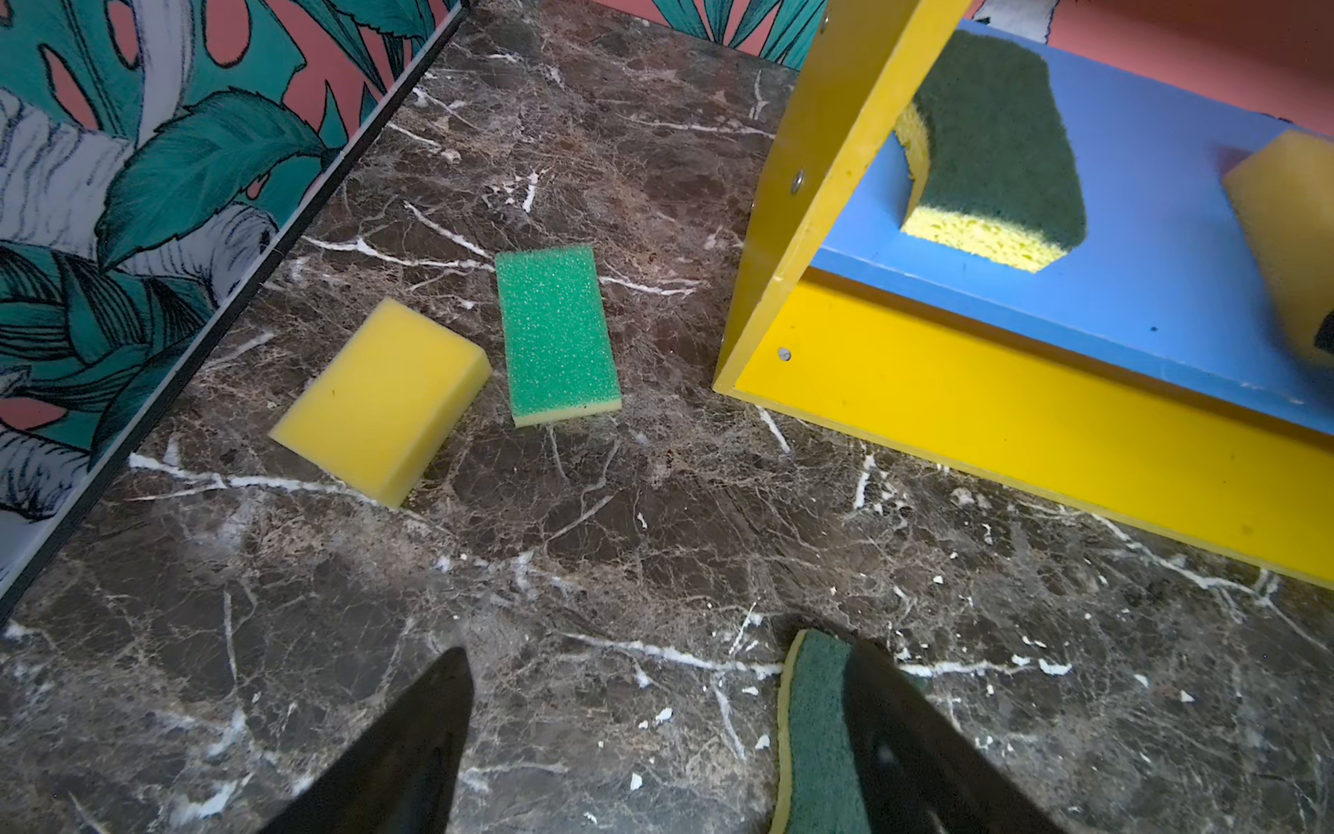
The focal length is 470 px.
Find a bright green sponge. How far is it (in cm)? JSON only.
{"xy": [558, 342], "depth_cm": 30.6}
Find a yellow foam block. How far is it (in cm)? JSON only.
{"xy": [372, 418], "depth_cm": 26.1}
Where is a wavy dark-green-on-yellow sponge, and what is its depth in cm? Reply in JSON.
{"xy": [998, 195], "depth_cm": 18.9}
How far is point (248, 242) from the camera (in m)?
0.364
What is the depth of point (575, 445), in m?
0.301
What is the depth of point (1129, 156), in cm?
24.8
